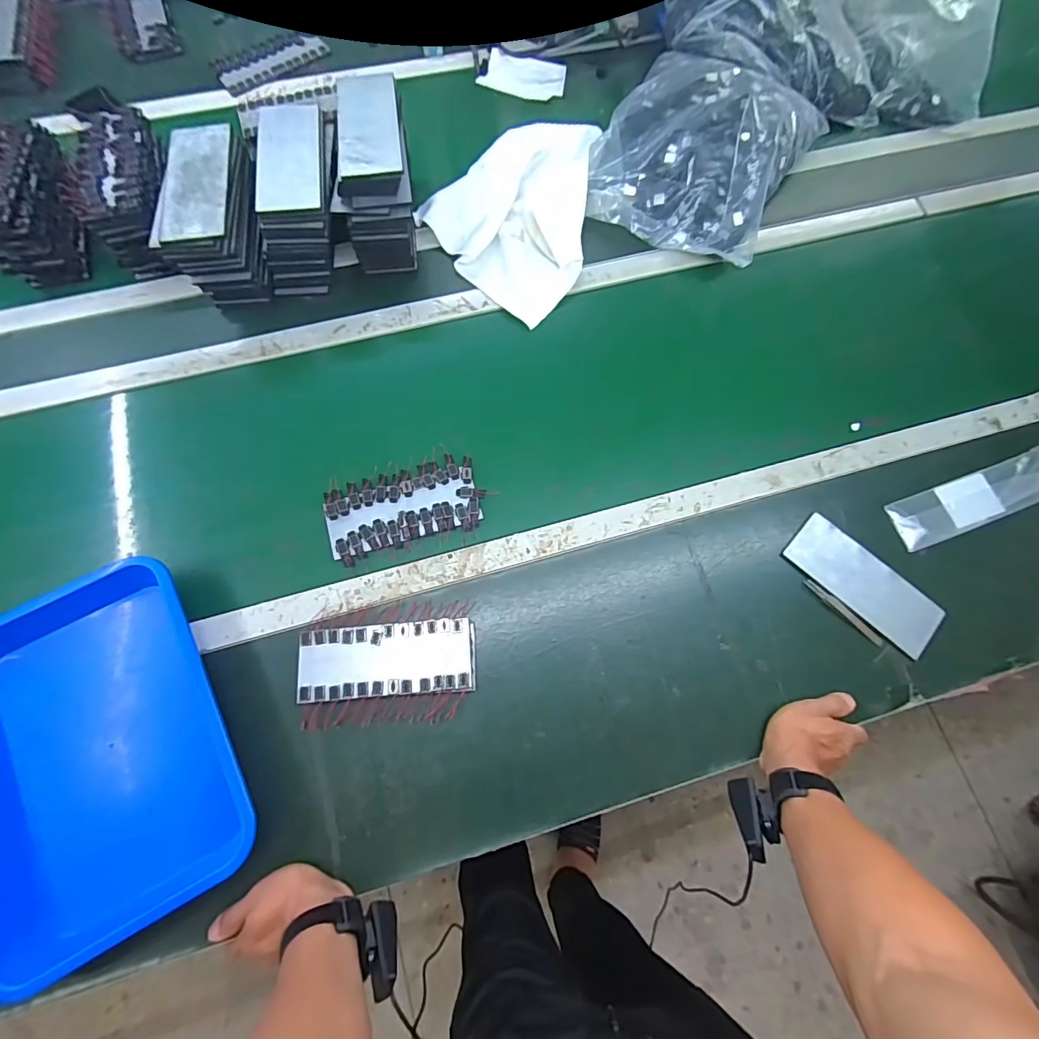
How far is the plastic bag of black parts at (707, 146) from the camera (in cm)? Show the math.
Endpoints: (756, 70), (653, 247)
Real size ≈ 33.5 cm
Size in pixels = √((756 − 653)² + (247 − 70)²) = 205 px
Focal length ≈ 470 px
Depth = focal length × real size ÷ size in pixels = 470 × 33.5 ÷ 205 = 76.8 cm
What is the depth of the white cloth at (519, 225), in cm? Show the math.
Endpoints: (454, 265), (600, 134)
Real size ≈ 31.9 cm
Size in pixels = √((600 − 454)² + (265 − 134)²) = 196 px
Depth = focal length × real size ÷ size in pixels = 470 × 31.9 ÷ 196 = 76.5 cm
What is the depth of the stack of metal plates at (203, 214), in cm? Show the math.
Endpoints: (196, 125), (221, 305)
Real size ≈ 26.2 cm
Size in pixels = √((221 − 196)² + (305 − 125)²) = 182 px
Depth = focal length × real size ÷ size in pixels = 470 × 26.2 ÷ 182 = 67.7 cm
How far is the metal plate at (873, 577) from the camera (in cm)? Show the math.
Endpoints: (798, 531), (932, 638)
Real size ≈ 22.6 cm
Size in pixels = √((932 − 798)² + (638 − 531)²) = 171 px
Depth = focal length × real size ÷ size in pixels = 470 × 22.6 ÷ 171 = 62.1 cm
